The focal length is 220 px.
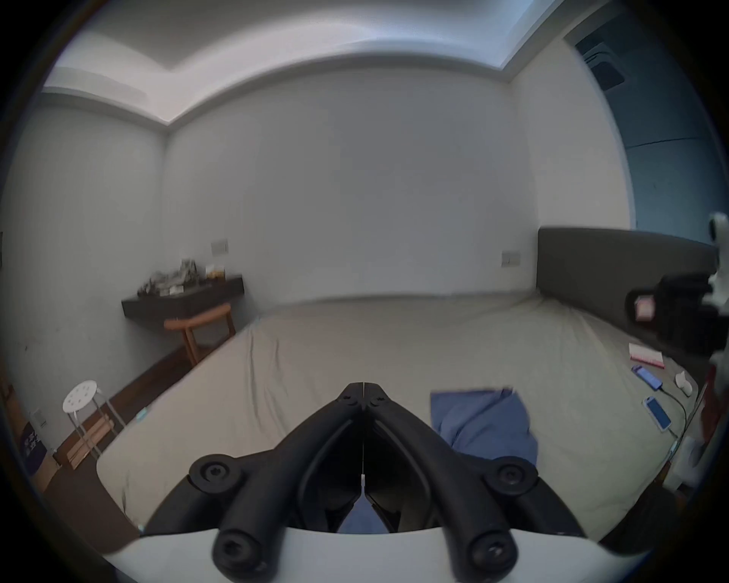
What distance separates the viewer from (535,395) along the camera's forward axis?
1.395ft

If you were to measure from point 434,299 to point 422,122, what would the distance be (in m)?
1.26

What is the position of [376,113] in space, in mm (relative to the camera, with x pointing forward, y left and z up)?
(1172, -80, 1260)

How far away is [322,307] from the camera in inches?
53.67

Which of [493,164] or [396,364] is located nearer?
[396,364]

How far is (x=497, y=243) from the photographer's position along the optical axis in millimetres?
1339

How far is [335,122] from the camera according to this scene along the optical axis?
3.942 ft

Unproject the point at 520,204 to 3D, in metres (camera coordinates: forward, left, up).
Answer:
(1.253, -1.164, 0.664)

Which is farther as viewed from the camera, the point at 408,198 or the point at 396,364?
the point at 408,198

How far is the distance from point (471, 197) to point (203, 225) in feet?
6.79

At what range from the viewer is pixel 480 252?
1.36m

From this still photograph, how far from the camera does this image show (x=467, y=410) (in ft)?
1.45

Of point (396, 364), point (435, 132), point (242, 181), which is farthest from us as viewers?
point (242, 181)

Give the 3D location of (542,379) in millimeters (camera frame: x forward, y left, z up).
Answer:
(476, -542, -265)

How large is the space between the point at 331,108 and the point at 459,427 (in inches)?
73.51

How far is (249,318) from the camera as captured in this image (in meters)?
1.58

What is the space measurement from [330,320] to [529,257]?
1.52 m

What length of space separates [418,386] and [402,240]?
1.02m

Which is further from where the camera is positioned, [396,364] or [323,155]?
[323,155]

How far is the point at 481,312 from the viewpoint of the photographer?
1068mm

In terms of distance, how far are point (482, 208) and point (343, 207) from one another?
0.96m

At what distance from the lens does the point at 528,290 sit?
1.38m

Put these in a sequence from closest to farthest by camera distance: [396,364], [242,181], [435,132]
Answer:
[396,364], [435,132], [242,181]
